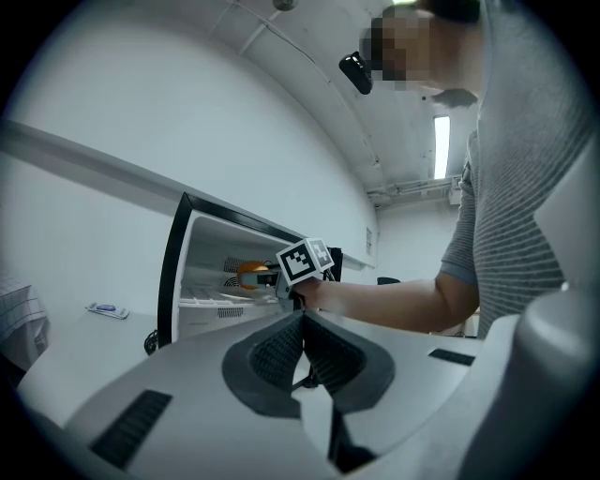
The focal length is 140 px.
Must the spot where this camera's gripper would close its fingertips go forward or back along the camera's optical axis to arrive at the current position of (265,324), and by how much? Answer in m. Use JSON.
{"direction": "back", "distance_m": 0.024}

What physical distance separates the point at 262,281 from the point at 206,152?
0.943 m

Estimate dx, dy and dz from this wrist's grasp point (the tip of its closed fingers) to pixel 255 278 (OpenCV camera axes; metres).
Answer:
(-0.099, 0.025, 0.162)

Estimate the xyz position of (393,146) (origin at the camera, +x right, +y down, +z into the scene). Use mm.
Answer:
(1526, -1547, 1843)

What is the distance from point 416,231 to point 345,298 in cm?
375.9

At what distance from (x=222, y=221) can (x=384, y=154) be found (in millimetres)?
2828

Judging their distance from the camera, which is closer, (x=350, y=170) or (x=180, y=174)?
(x=180, y=174)

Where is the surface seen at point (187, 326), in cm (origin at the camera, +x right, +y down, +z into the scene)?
(-31.9, 24.5, 29.8)

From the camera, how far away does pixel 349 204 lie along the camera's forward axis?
2154mm

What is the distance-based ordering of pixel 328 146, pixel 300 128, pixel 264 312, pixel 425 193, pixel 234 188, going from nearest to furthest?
pixel 264 312 < pixel 234 188 < pixel 300 128 < pixel 328 146 < pixel 425 193

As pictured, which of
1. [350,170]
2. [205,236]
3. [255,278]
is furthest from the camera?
[350,170]

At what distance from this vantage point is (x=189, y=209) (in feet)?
0.613

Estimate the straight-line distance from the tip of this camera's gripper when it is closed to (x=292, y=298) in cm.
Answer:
16.4

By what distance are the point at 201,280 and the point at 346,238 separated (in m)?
1.898

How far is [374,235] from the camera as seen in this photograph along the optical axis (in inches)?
125.01

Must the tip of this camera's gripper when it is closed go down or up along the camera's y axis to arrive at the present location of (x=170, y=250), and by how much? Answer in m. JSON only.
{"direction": "up", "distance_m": 0.038}

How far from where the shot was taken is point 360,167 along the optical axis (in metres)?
2.289

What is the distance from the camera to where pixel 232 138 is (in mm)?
838

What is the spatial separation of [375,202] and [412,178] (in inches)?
42.29

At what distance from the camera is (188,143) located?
0.630m

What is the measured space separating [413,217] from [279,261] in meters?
3.931

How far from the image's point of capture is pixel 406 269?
277.9 cm

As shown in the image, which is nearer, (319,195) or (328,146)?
(319,195)

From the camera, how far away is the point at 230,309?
0.414 meters

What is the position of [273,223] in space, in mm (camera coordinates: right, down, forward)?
(-216, -129, 1087)

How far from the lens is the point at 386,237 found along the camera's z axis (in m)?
3.254

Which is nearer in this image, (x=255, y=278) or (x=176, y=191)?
(x=255, y=278)
